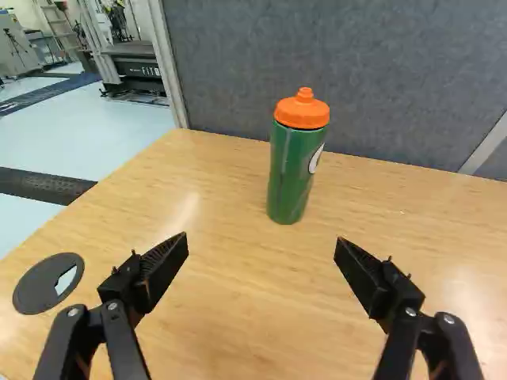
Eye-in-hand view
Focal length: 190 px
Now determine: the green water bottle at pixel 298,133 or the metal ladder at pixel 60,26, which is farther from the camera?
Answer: metal ladder
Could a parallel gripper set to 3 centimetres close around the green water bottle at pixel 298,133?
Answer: no
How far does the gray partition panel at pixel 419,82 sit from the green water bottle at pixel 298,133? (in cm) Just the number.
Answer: 40.0
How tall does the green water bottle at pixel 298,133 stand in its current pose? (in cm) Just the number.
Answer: 21.0
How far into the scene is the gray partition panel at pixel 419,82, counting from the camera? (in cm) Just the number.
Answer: 41.0
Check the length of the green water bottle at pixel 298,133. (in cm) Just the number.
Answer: 21.5
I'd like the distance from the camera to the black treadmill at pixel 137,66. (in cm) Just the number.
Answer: 226.7
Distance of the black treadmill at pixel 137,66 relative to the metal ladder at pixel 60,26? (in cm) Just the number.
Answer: 462.7
